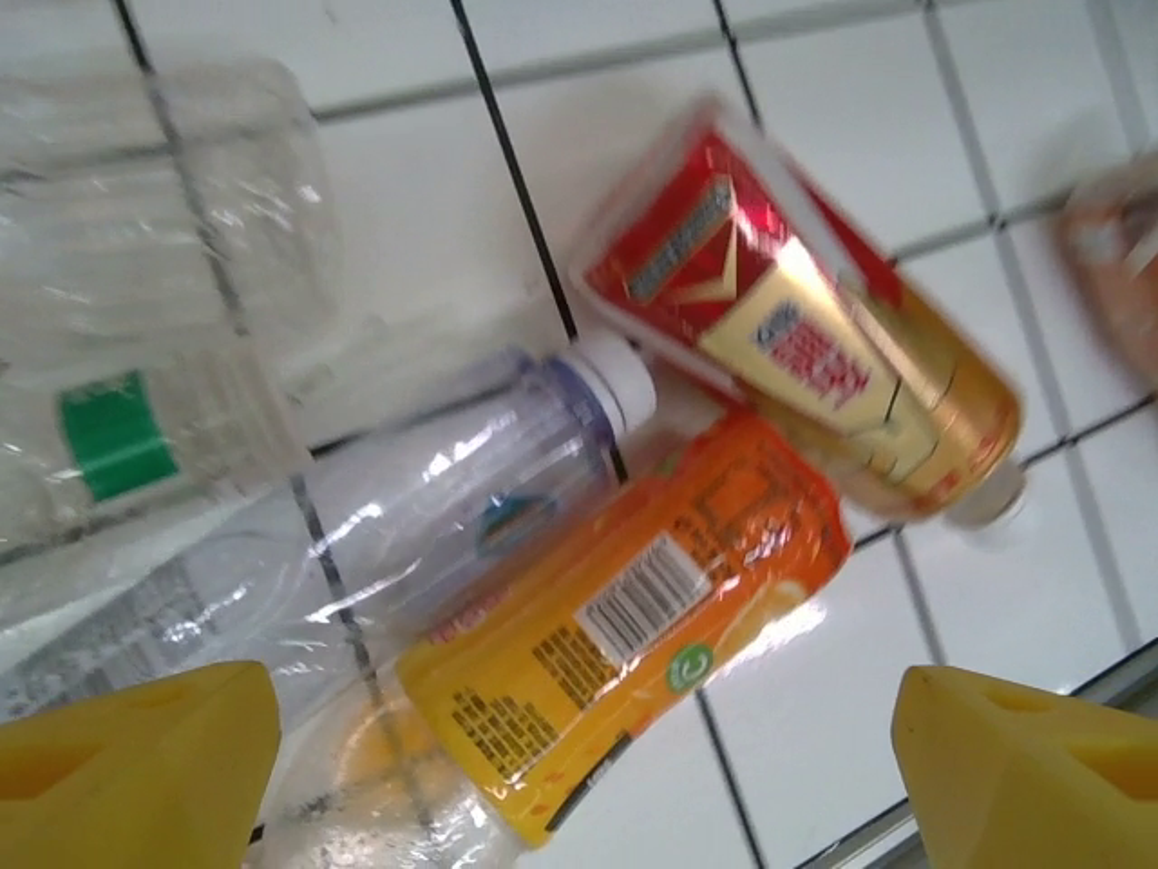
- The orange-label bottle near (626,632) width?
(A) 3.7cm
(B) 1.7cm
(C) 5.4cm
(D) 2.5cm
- C
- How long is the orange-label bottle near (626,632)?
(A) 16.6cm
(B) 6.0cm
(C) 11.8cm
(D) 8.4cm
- C
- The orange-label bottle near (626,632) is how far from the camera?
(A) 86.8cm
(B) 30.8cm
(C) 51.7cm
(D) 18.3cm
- D
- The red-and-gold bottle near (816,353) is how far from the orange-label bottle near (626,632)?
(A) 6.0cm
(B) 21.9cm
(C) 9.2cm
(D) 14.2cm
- C
